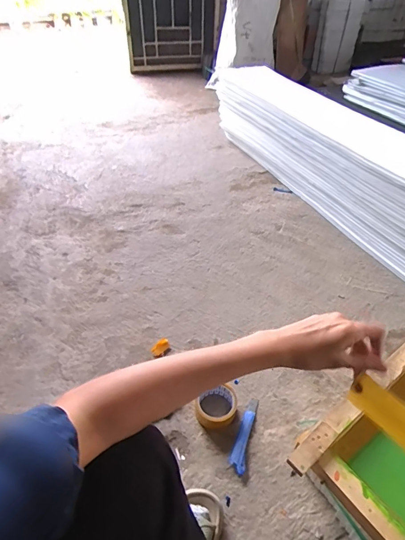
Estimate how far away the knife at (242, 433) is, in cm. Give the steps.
Opposite edges: (253, 399), (238, 476)
True size across the line of sight ~ 16.8 cm
Apparent size = sqrt((253 - 238)**2 + (476 - 399)**2) = 78 px
Focal length ~ 350 px
Depth = focal length * true size / apparent size = 350 * 16.8 / 78 = 75.4 cm
